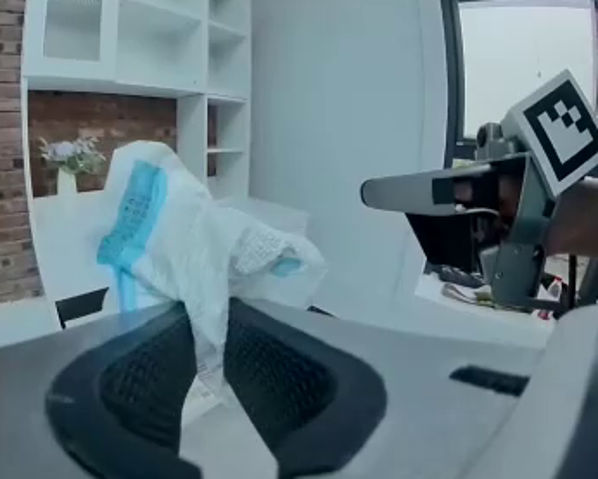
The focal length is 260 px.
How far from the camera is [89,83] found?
22.44 inches

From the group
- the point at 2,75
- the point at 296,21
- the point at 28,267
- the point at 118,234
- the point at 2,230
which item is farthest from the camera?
the point at 296,21

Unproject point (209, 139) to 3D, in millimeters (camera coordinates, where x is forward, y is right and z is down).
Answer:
(1333, -481, -560)

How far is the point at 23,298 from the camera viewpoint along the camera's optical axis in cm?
76.8

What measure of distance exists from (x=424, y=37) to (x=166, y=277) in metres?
1.406

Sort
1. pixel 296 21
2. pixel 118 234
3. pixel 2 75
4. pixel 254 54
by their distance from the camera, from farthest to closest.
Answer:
pixel 254 54
pixel 296 21
pixel 2 75
pixel 118 234

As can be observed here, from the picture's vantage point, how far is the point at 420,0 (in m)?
0.913

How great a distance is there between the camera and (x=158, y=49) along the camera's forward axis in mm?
866

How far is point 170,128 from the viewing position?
114.6 cm

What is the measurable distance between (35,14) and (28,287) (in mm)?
1136

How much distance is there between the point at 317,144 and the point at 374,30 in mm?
650

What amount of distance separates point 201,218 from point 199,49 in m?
1.155

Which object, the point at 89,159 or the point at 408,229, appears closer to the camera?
the point at 89,159

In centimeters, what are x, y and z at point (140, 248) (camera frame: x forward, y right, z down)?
(9.3, -6.2, 0.6)

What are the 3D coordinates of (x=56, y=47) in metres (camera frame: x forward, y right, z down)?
(0.390, -0.669, -0.540)

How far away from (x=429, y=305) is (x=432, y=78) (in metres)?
1.028

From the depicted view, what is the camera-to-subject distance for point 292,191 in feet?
5.099

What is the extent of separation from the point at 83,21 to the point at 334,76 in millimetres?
1179

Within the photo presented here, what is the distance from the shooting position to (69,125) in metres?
0.713

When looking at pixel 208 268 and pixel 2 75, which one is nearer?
pixel 208 268

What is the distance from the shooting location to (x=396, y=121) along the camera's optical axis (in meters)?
1.176

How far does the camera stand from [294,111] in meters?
1.392

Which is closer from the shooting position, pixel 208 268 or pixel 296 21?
pixel 208 268
